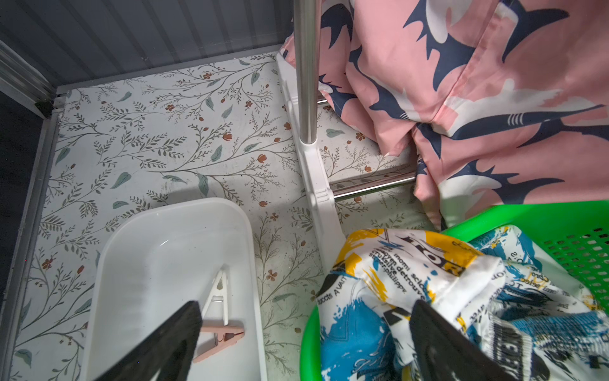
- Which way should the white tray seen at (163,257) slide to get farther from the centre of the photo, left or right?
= left
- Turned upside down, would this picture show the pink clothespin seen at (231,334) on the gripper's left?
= no
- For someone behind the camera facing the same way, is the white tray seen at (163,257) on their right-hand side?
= no
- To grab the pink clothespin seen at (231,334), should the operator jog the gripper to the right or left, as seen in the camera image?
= left
